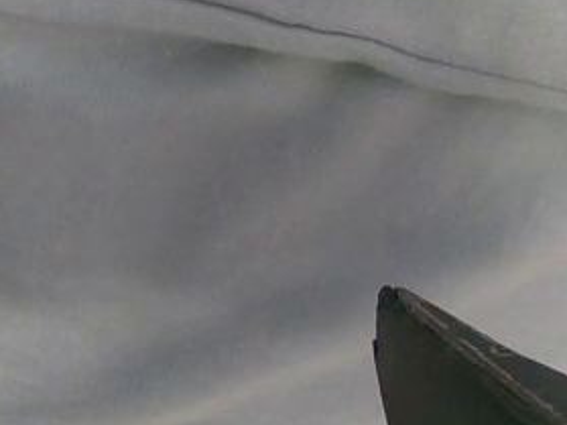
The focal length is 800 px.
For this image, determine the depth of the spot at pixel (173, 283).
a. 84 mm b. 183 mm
b. 183 mm

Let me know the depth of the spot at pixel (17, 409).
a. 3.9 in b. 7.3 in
b. 7.3 in

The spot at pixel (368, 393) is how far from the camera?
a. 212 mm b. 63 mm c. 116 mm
a. 212 mm

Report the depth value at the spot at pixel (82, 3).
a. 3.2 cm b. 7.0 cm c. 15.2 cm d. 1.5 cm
c. 15.2 cm

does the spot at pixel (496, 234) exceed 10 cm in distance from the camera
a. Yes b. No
a. Yes

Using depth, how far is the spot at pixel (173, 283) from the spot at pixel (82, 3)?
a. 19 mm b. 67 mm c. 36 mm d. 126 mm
b. 67 mm

